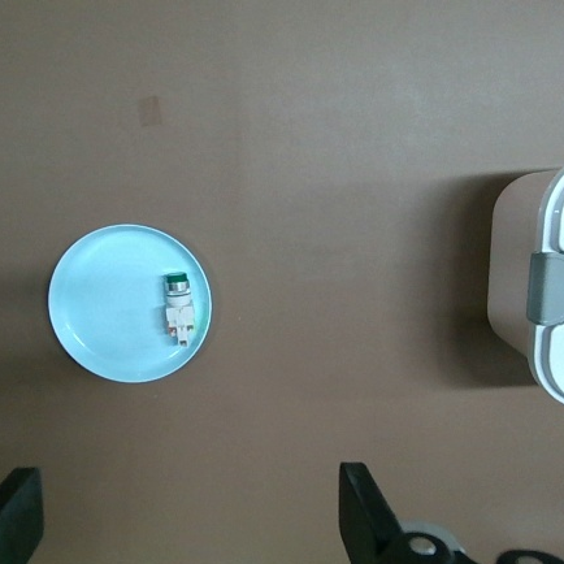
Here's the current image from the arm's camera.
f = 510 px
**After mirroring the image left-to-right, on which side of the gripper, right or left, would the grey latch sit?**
left

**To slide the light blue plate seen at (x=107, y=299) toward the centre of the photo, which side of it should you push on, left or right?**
left

